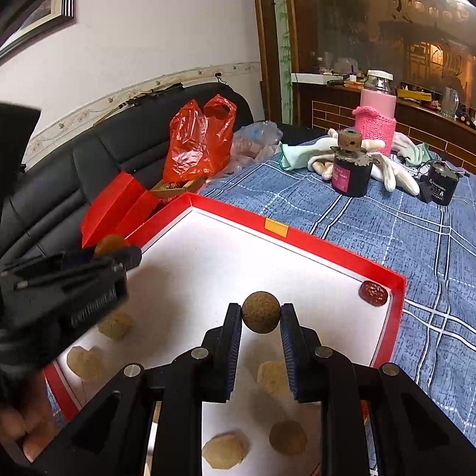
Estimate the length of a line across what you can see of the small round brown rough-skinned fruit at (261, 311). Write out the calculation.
True size ≈ 2.3 cm
Opposite edges: (261, 291), (261, 334)
Size in pixels = 334 - 291 = 43 px
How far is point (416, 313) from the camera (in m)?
0.17
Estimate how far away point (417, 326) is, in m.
0.16
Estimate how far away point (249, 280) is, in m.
0.20
